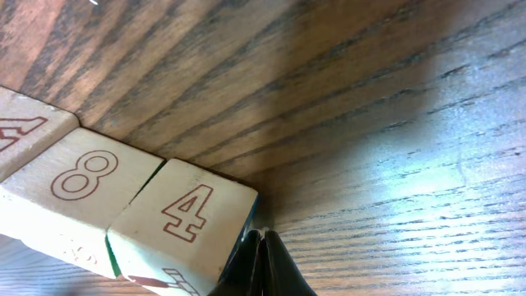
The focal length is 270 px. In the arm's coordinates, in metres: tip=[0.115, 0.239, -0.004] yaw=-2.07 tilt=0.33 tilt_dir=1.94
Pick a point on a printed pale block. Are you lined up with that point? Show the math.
Printed pale block: pixel (35, 123)
Where the gripper would land: (264, 228)
Gap right in the picture ≈ -0.070 m
Gap up in the picture ≈ 0.041 m
Picture right, in the arm's axes = (cos(yaw), sin(yaw)) = (cos(-2.07), sin(-2.07)) = (-0.479, -0.878)
Picture up, in the arm's axes = (-sin(yaw), cos(yaw)) = (0.878, -0.479)
Move = gap right × picture right + gap up × picture up = -0.070 × (-0.479, -0.878) + 0.041 × (0.878, -0.479) = (0.070, 0.042) m
Goal = tip + move = (0.115, 0.239) + (0.070, 0.042) = (0.185, 0.281) m
Length of the move = √(0.070² + 0.042²) = 0.082 m
Lined up (within 0.02 m)? 0.082 ≥ 0.02, so no
